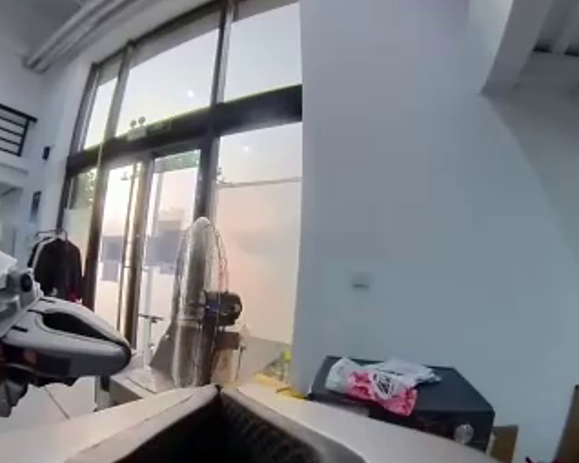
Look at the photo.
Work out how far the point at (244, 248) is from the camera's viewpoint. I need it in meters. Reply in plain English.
The camera sees the point at (244, 248) at a depth of 2.19 meters.
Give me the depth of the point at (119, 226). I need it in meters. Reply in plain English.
Looking through the camera, the point at (119, 226) is about 2.61 meters away.
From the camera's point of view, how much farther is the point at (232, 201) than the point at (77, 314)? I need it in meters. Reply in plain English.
From the camera, the point at (232, 201) is more distant than the point at (77, 314) by 2.11 meters.
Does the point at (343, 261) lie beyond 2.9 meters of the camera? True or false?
false
